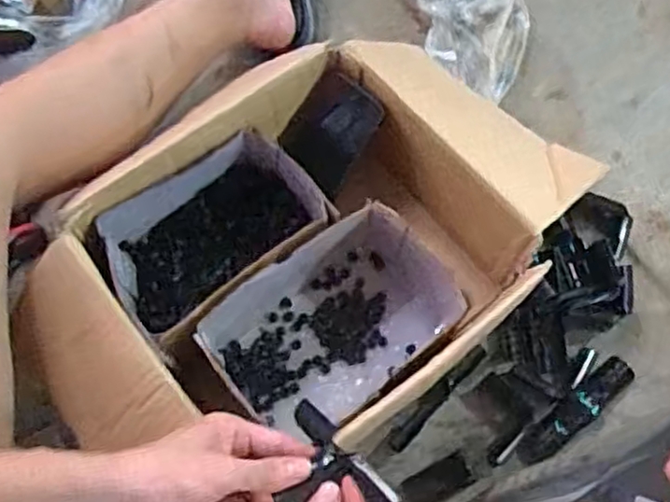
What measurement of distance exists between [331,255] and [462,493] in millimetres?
260

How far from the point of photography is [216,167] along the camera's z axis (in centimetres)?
72.0

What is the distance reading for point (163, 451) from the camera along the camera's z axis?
1.560ft

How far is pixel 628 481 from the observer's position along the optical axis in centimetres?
60.7

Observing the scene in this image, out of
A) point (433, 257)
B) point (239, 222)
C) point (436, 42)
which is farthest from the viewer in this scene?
point (436, 42)

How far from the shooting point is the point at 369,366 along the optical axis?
717mm

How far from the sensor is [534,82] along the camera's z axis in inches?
33.52

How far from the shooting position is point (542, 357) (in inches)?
28.87

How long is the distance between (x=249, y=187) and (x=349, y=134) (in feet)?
0.380

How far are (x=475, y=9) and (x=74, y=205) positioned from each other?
491 millimetres

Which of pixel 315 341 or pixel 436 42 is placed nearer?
pixel 315 341

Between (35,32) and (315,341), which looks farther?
(35,32)

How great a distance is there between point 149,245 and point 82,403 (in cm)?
16.3

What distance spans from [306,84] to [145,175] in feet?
0.582

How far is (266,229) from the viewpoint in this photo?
0.745 metres

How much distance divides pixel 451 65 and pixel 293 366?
379 mm

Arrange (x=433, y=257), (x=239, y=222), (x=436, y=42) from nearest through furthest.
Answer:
(x=433, y=257) → (x=239, y=222) → (x=436, y=42)

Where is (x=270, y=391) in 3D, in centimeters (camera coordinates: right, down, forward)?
(-6.2, 13.6, 70.6)

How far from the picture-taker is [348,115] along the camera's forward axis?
723mm

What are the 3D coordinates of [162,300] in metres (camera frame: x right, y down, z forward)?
(-0.168, 0.049, 0.714)

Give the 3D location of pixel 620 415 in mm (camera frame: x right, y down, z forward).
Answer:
(282, 163, 709)

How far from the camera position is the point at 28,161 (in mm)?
651
